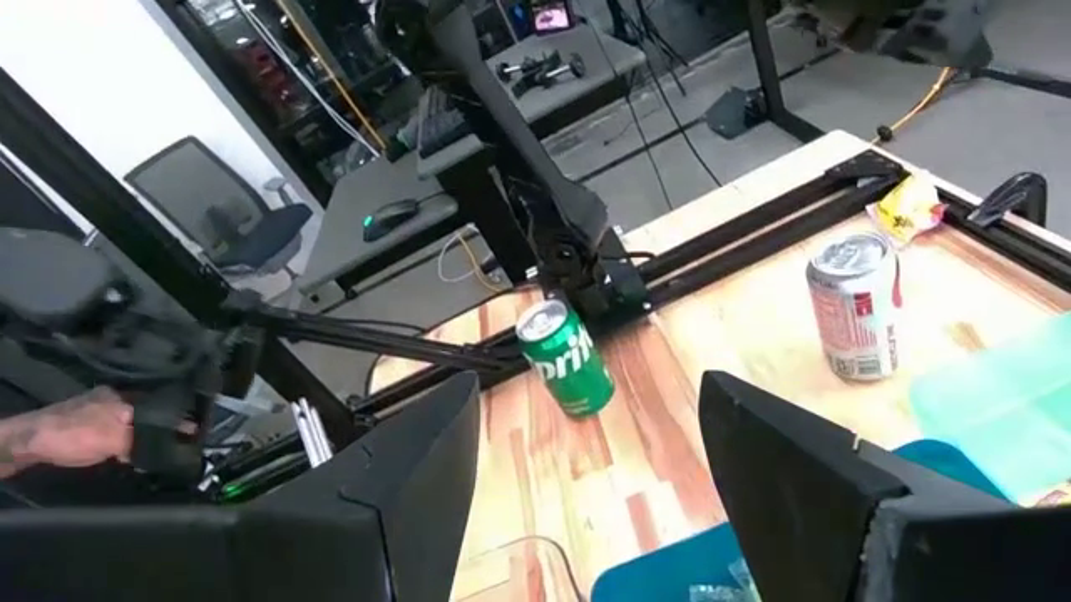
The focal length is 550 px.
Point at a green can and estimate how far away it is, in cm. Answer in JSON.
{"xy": [559, 350], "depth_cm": 51.7}
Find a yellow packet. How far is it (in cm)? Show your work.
Location: (909, 211)
Edge pixels: (893, 189), (923, 230)
Span in the image = √((923 − 893)² + (230 − 189)²) = 51 px
True span ≈ 5.3 cm
Distance = focal length × true span / span in the image = 550 × 5.3 / 51 = 57.2 cm
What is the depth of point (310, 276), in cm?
108.9
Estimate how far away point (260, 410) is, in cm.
169.4
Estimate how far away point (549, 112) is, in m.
0.953
